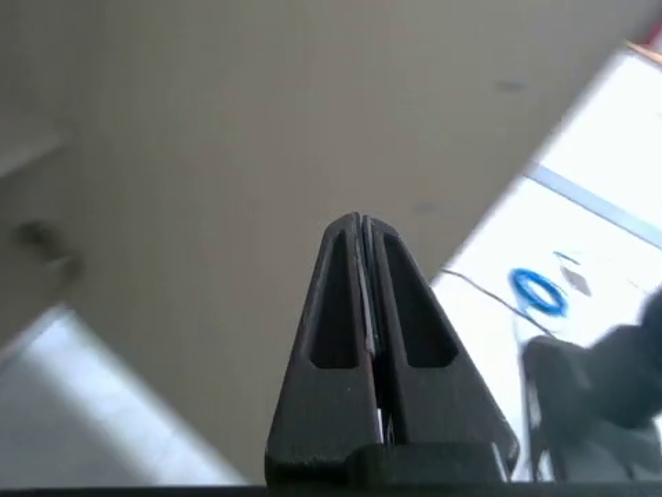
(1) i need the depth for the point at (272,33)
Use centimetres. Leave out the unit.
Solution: 40.1
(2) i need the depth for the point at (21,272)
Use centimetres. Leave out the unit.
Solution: 62.0
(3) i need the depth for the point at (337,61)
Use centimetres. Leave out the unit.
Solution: 39.6
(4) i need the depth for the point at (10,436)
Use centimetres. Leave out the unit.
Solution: 61.9
